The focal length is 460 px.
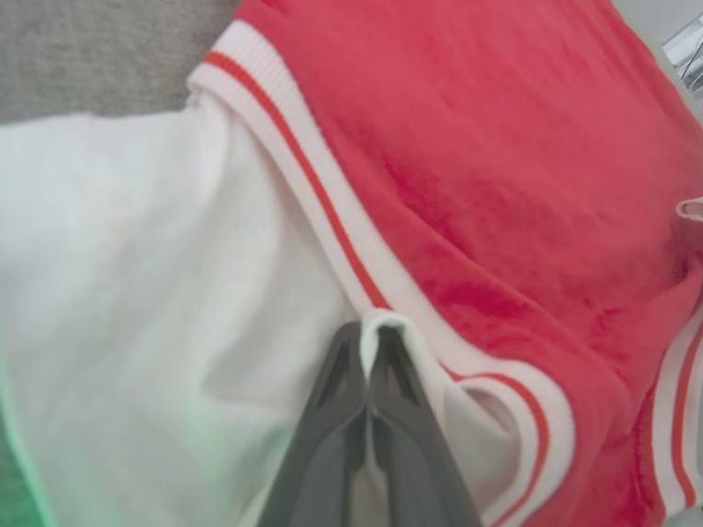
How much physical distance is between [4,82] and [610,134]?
218 mm

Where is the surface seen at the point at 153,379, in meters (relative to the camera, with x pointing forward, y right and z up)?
(0.074, -0.032, -0.018)

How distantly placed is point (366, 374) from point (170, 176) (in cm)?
4.8

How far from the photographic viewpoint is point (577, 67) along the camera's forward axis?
0.665ft

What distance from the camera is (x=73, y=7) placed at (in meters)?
0.09

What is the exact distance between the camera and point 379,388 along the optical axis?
0.07 m

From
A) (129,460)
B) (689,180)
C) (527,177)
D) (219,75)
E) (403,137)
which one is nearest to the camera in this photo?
(129,460)

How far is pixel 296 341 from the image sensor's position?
0.293 feet

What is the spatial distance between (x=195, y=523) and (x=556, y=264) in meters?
0.12

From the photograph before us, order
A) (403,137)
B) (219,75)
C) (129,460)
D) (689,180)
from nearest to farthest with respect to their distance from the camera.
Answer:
(129,460) → (219,75) → (403,137) → (689,180)

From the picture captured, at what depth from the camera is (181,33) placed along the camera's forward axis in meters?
0.10

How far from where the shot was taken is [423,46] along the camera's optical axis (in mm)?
135

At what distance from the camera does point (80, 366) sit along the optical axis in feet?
0.23

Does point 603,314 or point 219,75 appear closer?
point 219,75

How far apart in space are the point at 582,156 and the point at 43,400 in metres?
0.19

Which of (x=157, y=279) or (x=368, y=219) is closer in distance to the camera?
(x=157, y=279)

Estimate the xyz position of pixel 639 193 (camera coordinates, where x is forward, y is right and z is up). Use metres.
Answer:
(0.200, 0.131, 0.032)

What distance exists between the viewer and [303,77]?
0.10 metres

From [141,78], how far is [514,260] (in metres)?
0.10

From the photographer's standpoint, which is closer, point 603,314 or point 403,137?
point 403,137

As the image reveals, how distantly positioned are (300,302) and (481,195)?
6.3cm

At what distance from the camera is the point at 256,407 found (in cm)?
8.0

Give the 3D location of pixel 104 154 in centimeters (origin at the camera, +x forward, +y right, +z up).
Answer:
(7.7, -4.1, 1.8)
